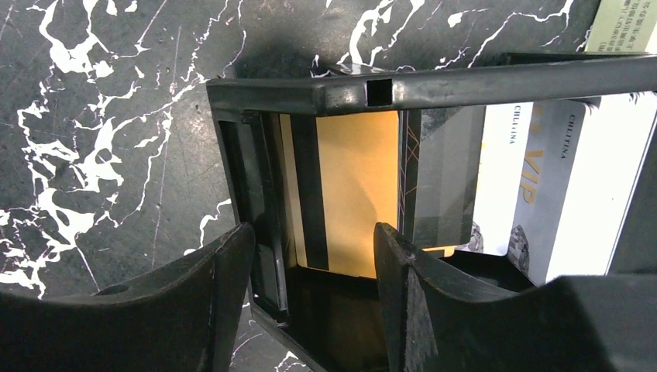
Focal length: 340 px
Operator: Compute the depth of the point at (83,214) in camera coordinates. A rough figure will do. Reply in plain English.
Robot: The point at (83,214) sits about 17 cm away.
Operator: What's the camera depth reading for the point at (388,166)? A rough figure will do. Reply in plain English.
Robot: It's 14 cm away.
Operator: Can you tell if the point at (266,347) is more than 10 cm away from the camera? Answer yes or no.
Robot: Yes.
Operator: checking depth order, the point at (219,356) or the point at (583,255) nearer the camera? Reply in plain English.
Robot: The point at (219,356) is closer to the camera.
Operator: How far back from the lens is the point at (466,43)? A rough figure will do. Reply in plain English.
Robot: The point at (466,43) sits about 16 cm away.
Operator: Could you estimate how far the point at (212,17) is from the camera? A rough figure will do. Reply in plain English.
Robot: The camera is 15 cm from the point at (212,17).
